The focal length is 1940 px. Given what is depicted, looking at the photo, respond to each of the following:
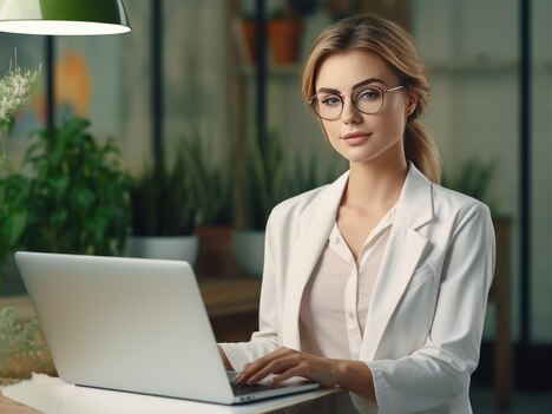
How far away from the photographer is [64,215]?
288 inches

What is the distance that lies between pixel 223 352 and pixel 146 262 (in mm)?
546

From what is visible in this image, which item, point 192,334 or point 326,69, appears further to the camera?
point 326,69

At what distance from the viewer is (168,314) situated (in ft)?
10.2

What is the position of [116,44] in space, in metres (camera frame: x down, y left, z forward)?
(-0.89, 0.88, 10.66)

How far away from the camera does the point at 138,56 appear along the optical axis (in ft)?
35.7

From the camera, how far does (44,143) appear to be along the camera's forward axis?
8657mm

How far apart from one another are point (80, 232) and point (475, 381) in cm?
374

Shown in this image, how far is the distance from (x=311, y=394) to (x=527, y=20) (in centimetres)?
706

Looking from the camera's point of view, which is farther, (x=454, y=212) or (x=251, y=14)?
(x=251, y=14)

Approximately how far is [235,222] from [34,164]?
3524mm

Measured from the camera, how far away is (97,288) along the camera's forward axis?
324cm

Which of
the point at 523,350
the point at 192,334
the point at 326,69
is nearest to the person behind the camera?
the point at 192,334

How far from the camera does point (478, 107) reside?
1049cm

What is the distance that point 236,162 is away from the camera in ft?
38.2

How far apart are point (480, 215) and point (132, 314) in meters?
0.72

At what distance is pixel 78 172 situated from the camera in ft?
24.8

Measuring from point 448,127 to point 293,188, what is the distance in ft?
5.22

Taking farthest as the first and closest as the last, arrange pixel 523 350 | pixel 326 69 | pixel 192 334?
pixel 523 350 > pixel 326 69 > pixel 192 334

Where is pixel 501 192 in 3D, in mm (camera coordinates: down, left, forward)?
(-75, -1193, 10284)

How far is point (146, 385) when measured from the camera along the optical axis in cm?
328

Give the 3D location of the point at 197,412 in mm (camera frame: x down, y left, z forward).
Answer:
(325, 124, 3078)

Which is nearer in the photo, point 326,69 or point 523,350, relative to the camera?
point 326,69
